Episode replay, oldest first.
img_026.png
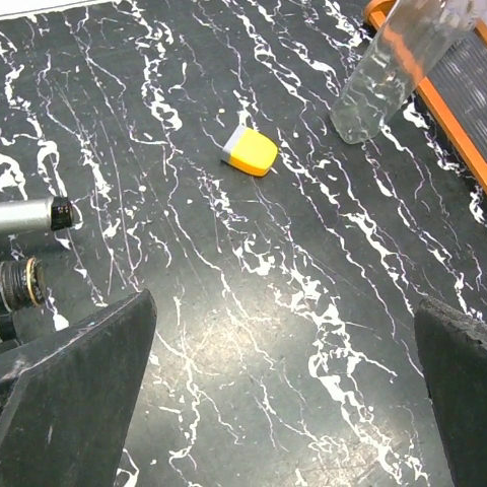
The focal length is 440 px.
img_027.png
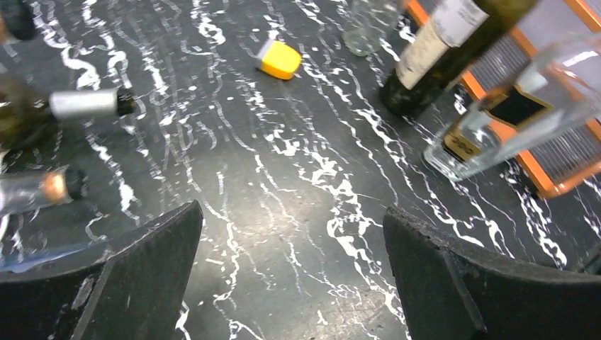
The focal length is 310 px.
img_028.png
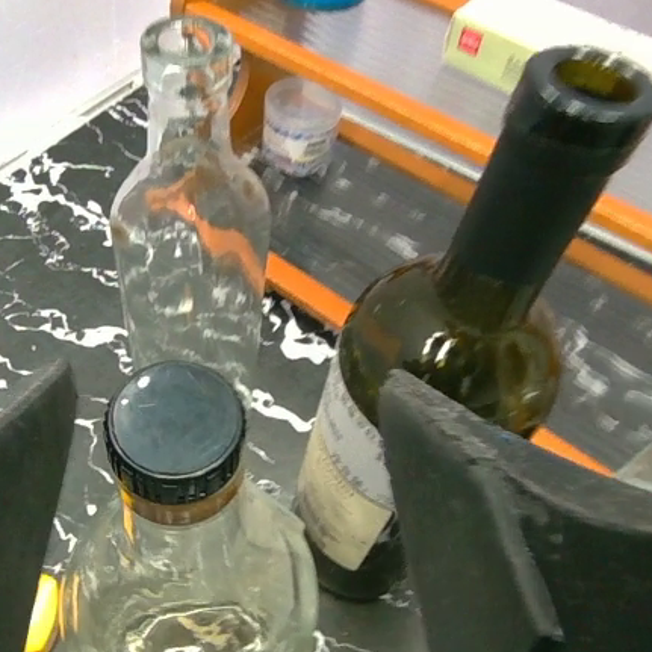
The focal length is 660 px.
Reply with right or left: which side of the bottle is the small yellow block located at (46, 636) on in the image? left
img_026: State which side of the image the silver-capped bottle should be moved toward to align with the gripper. right
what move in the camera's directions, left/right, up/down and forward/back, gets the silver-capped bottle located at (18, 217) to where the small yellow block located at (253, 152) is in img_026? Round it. right: 7 inches / up: 3 inches / forward: 5 inches
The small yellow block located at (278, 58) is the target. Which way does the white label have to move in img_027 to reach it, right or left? left
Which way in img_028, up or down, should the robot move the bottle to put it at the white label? down
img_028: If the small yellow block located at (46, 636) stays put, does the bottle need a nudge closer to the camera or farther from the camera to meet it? farther
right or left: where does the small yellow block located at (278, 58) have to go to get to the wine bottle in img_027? left
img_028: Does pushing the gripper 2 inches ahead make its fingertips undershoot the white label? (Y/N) N
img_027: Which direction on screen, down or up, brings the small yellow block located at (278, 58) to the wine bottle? down
